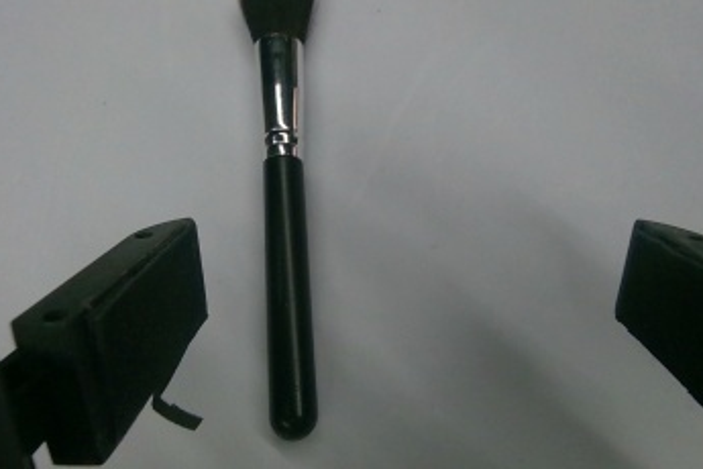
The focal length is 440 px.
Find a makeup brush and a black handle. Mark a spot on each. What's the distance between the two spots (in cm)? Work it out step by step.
Makeup brush: at (278, 1), depth ≈ 14.5 cm
Black handle: at (290, 310), depth ≈ 11.1 cm
Gap in the image plane ≈ 9.6 cm
Depth gap = 14.5 − 11.1 = 3.4 cm
Distance = √(gap in the image plane² + depth gap²) = √(9.6² + 3.4²) = 10.2 cm
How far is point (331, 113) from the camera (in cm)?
14.7
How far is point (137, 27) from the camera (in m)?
0.158
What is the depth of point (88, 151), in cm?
13.9
